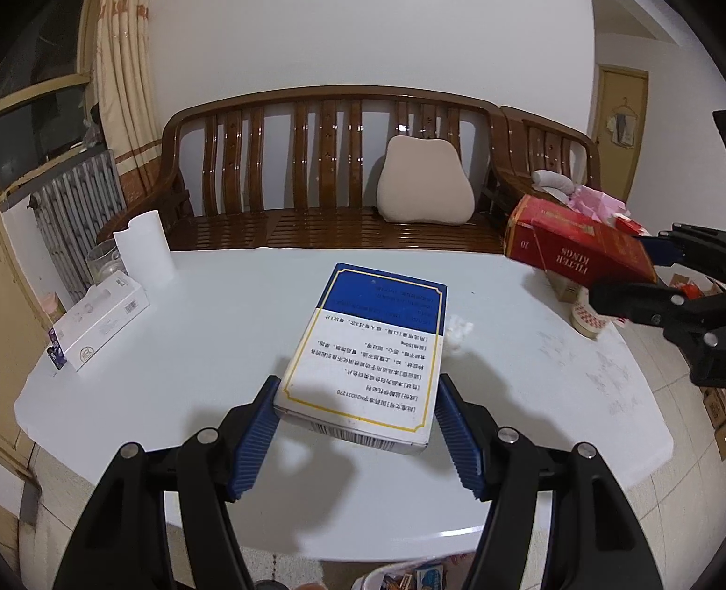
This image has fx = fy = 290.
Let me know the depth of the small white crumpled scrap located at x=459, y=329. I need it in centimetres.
In camera coordinates, the small white crumpled scrap located at x=459, y=329 has a depth of 37.1cm.

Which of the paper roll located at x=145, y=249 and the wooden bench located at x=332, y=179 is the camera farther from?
Of the paper roll located at x=145, y=249 and the wooden bench located at x=332, y=179, the camera is farther from the wooden bench.

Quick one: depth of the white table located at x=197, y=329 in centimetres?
The camera is separated from the white table located at x=197, y=329 by 35.9cm.

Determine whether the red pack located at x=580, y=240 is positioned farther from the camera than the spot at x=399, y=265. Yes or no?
No.

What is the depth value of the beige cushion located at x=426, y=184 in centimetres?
From the lens, the beige cushion located at x=426, y=184 is about 109.0cm away.

